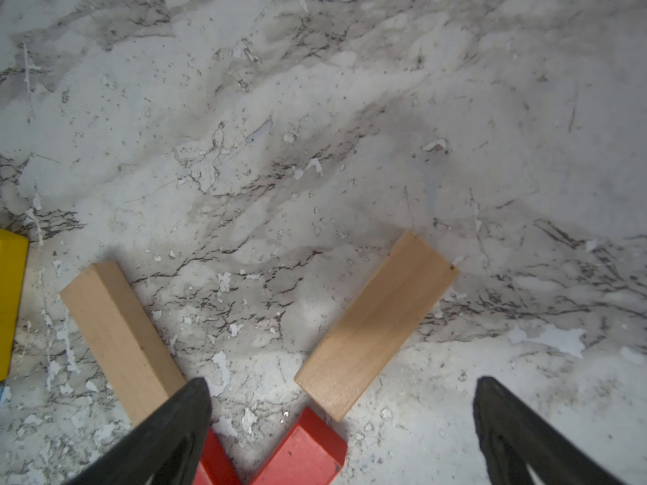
[request] Distance of pixel (x=147, y=469) from the lens, in centimeters?
[reply] The depth is 7.1 cm.
[request] From the camera, how far is pixel (x=590, y=336), in centimeters?
[reply] Around 12.1 cm.
[request] Where along the depth axis is pixel (x=356, y=136), counting from the camera, in centimeters?
[reply] Maybe 13.9 cm.
